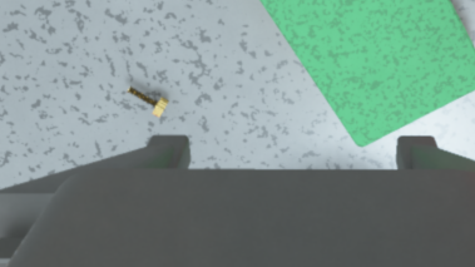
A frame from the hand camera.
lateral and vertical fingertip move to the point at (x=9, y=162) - left 16 cm, down 9 cm
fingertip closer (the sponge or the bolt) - the sponge
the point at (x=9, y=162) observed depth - 31 cm
